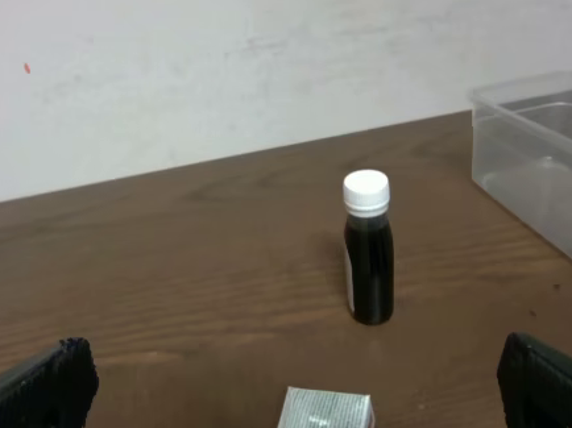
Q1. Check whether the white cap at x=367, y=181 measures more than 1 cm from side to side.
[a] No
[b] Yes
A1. [b]

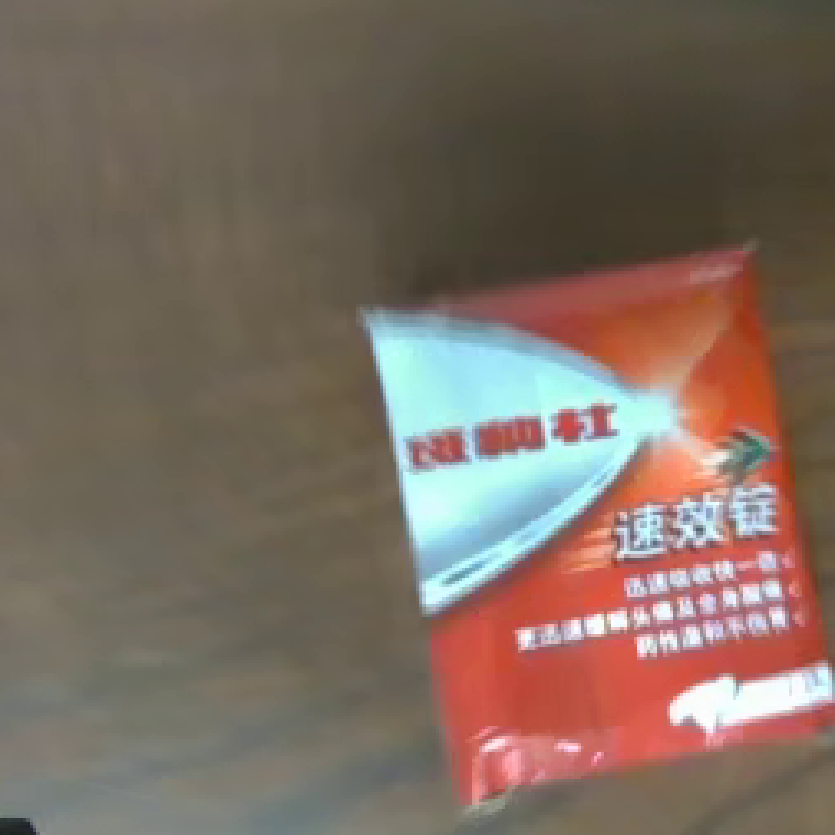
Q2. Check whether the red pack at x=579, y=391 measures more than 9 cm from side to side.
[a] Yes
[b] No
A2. [b]

